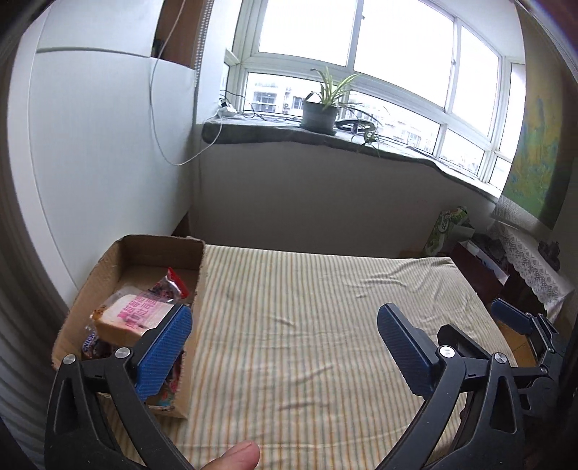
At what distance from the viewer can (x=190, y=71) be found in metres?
0.493

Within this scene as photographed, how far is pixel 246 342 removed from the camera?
268mm

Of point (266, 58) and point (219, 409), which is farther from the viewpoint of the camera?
point (266, 58)

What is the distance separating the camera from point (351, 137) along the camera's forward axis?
2.432 ft

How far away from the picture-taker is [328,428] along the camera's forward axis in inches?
7.04

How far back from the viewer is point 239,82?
3.692 feet

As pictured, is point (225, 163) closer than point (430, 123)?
Yes

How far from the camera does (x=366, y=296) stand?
1.209 feet

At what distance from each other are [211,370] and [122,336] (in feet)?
0.369

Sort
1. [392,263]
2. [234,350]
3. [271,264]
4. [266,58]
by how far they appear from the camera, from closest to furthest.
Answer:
[234,350], [271,264], [392,263], [266,58]

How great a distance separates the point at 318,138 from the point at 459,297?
0.634 m

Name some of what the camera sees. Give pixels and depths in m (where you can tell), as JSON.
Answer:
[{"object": "grey window sill", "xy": [260, 128]}, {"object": "white cable", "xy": [154, 126]}, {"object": "potted plant", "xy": [320, 114], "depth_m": 0.705}, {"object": "wide window", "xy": [361, 54]}, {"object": "striped sheet", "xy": [307, 325], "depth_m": 0.304}]

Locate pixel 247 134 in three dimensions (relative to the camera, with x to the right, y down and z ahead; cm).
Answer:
(-12.4, -35.4, 67.8)

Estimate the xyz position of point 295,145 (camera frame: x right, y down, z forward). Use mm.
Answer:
(35, -320, 702)

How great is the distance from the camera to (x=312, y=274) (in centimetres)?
39.8

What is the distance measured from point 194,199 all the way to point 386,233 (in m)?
0.816

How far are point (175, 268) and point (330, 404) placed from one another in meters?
0.315

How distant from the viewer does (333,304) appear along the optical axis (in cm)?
34.5
